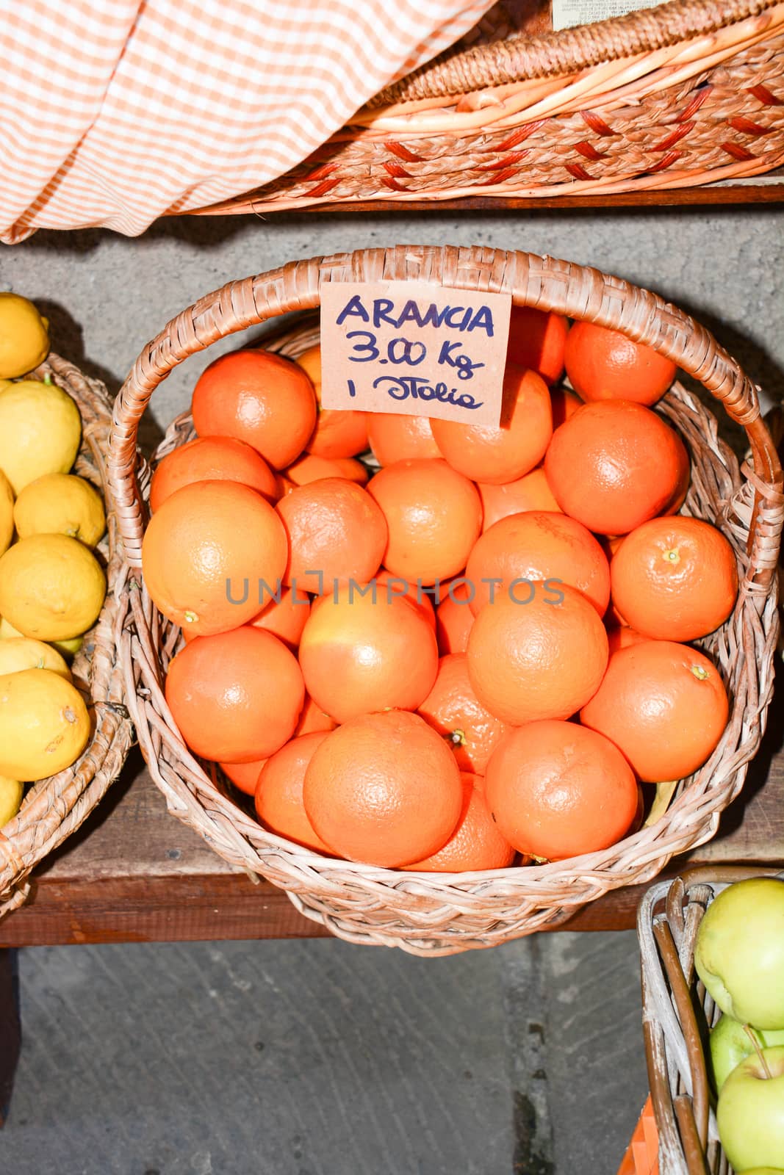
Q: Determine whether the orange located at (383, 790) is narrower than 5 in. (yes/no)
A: Yes.
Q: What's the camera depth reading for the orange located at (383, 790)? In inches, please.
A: About 24.5 in.
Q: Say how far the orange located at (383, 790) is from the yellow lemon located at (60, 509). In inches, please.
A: About 11.3 in.
